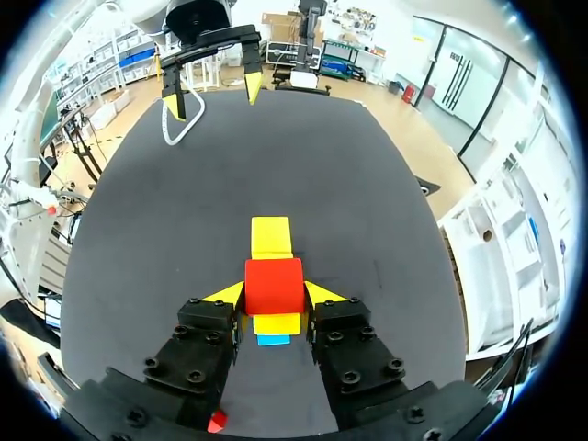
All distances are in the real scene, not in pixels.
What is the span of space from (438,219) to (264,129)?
5.785 ft

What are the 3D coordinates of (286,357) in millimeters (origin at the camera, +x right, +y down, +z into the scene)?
(5, 155, 167)

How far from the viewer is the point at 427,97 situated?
2.678 metres

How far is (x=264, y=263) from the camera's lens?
0.118 metres

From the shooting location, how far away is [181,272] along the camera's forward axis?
205 mm

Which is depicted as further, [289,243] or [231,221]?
[231,221]

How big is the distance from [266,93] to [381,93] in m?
3.837

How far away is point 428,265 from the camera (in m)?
0.242

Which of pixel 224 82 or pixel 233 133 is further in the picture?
pixel 224 82

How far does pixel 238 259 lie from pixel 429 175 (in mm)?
2278

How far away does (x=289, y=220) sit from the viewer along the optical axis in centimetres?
26.1

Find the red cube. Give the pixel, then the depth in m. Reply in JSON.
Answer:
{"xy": [273, 287], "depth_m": 0.109}

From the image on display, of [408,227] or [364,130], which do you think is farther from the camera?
[364,130]

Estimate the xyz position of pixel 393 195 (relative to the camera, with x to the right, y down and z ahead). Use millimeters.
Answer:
(206, -34, 312)

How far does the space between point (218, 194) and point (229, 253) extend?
93 mm

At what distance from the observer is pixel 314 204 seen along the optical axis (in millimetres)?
280

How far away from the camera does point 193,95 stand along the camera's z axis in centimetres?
45.4

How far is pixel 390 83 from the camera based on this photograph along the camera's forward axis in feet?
10.185
